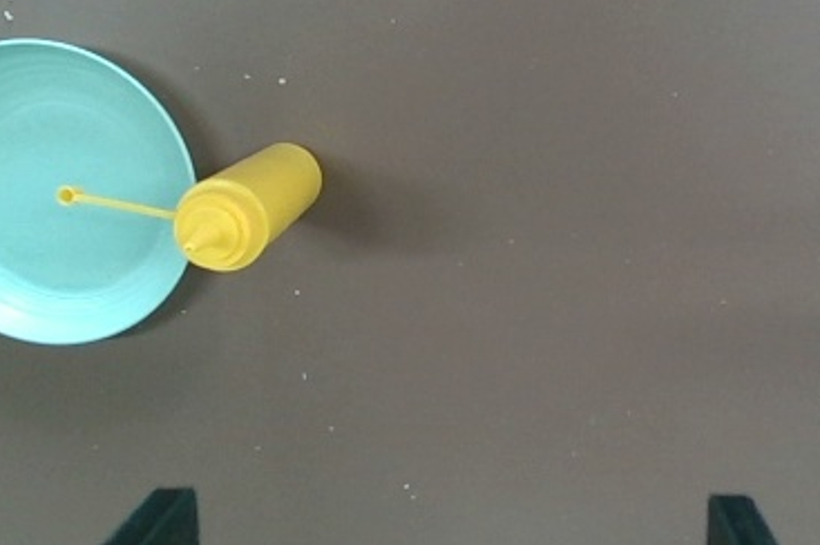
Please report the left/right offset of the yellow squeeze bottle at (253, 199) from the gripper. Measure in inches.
Roughly 4.8 inches left.
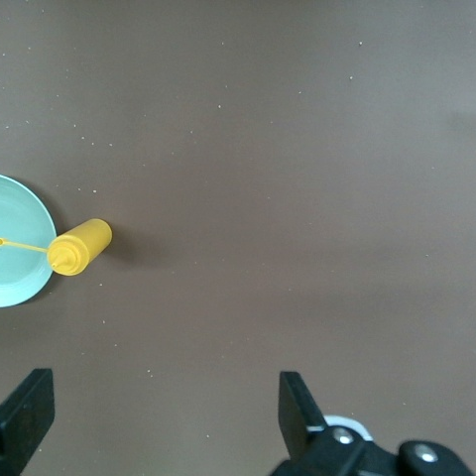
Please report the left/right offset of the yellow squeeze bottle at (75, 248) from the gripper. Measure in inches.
Roughly 4.8 inches left.
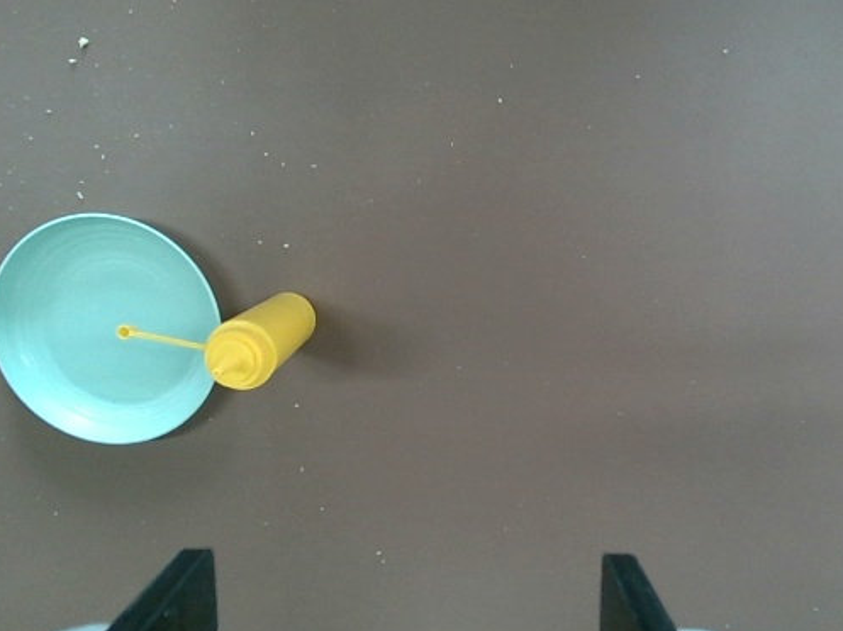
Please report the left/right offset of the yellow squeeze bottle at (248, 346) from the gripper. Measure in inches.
Roughly 4.9 inches left.
